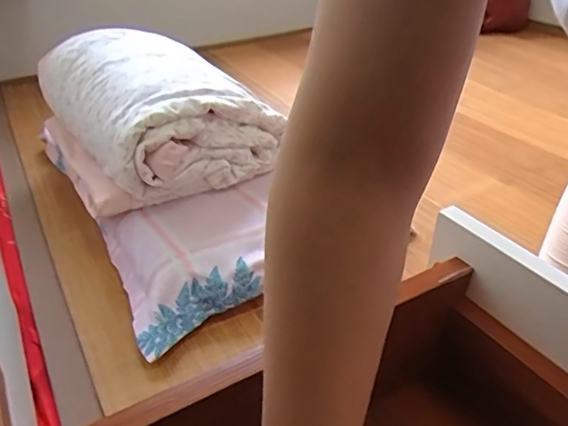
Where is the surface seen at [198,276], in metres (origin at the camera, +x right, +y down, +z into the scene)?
(-0.121, 0.089, 0.713)

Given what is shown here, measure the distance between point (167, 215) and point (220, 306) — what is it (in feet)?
0.607

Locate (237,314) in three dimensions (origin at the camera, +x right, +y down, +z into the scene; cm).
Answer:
(-6.9, 14.9, 74.0)

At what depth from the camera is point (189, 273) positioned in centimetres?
71.1

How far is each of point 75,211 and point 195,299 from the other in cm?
51.6

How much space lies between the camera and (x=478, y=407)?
40.1 centimetres

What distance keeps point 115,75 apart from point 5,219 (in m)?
0.377

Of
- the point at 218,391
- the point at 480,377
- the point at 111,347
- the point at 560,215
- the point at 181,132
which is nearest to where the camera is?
the point at 218,391

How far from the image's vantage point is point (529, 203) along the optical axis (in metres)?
1.090

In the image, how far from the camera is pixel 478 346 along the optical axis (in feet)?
1.361

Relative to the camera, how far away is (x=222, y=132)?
2.734 feet

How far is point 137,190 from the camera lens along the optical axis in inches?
30.51

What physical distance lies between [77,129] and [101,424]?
2.336ft

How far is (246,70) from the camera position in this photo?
1682 mm

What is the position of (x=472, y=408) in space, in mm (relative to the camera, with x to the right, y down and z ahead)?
(146, 152, 401)

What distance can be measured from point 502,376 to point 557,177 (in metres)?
0.844

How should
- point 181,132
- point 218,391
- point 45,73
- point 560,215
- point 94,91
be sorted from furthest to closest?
point 45,73, point 94,91, point 181,132, point 560,215, point 218,391

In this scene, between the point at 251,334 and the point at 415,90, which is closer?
the point at 415,90

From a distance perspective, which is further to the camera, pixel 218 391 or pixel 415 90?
pixel 218 391

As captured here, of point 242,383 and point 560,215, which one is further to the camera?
point 560,215

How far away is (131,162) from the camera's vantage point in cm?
74.6

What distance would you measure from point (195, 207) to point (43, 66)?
1.624ft

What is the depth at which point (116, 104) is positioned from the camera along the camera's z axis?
794 mm
